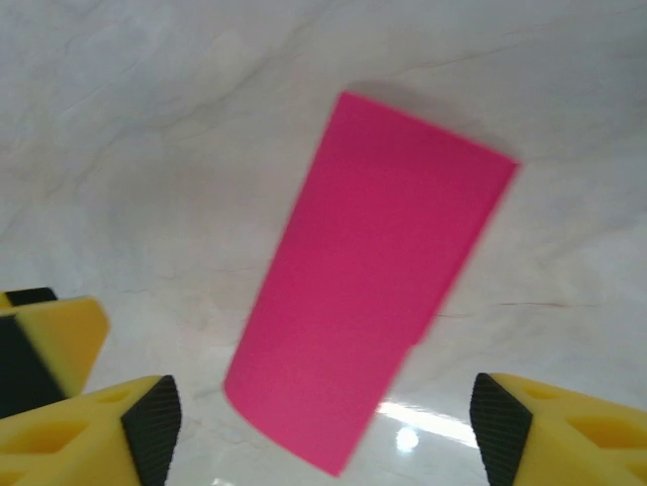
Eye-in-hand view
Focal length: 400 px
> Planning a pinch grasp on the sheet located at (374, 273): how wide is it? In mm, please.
about 96 millimeters
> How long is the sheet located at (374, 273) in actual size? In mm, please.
about 201 millimeters
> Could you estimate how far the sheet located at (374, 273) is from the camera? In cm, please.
about 20.7 centimeters
